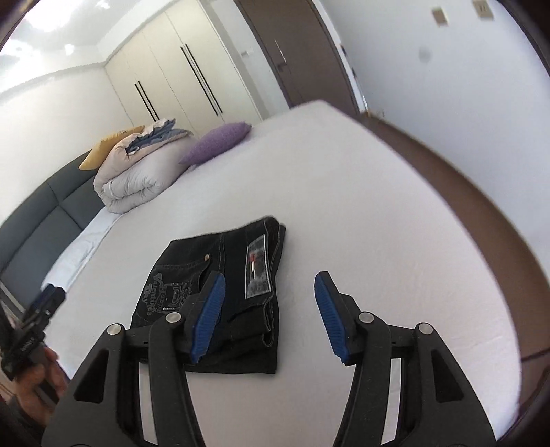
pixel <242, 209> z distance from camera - 50 centimetres
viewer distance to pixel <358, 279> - 26 centimetres
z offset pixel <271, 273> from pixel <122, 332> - 22 centimetres
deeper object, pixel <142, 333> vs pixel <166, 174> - pixel <166, 174>
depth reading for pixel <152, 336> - 6 centimetres
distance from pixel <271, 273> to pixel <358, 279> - 12 centimetres
